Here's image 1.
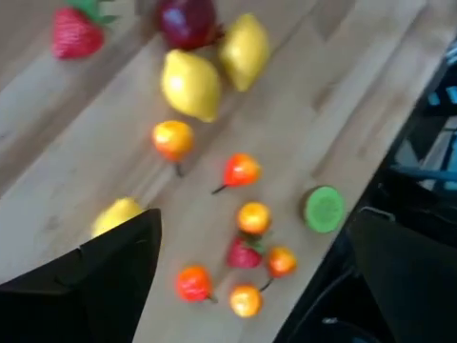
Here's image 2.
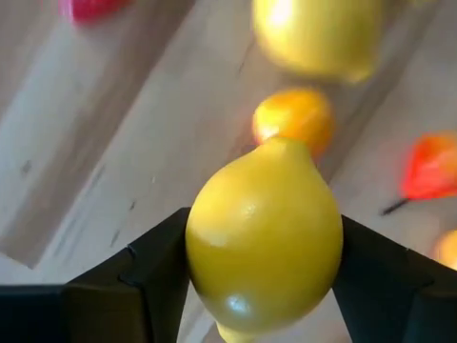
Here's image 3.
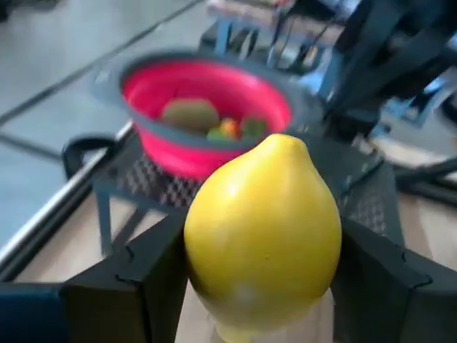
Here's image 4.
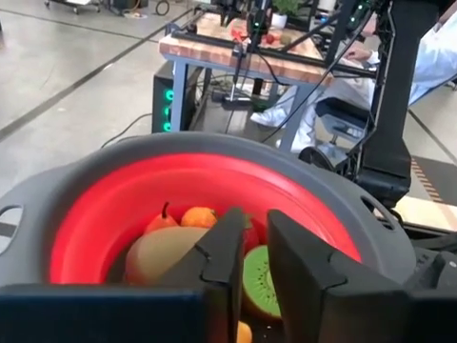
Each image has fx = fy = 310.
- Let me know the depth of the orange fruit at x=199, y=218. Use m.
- Approx. 0.237 meters
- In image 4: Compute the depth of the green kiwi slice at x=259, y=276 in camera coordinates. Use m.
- Approx. 0.204 meters
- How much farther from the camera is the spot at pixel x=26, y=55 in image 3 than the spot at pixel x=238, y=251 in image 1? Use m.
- 2.184 meters
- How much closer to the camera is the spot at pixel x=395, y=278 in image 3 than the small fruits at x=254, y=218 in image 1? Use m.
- 0.232 meters
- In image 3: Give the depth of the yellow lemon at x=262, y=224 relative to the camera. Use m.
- Approx. 0.076 meters
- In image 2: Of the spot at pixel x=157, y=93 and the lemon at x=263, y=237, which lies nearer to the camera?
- The lemon at x=263, y=237
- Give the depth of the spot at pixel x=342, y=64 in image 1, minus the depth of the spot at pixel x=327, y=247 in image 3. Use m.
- 0.286 meters
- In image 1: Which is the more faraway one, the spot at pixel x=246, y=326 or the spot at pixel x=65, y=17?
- The spot at pixel x=246, y=326
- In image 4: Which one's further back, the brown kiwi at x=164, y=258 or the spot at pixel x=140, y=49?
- The spot at pixel x=140, y=49
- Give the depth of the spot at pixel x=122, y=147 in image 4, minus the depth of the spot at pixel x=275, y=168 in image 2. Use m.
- 0.138 meters
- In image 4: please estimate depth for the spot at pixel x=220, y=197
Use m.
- Approx. 0.256 meters
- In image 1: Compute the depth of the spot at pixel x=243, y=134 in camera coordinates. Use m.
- Approx. 0.306 meters
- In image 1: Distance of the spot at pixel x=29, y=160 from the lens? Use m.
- Approx. 0.215 meters
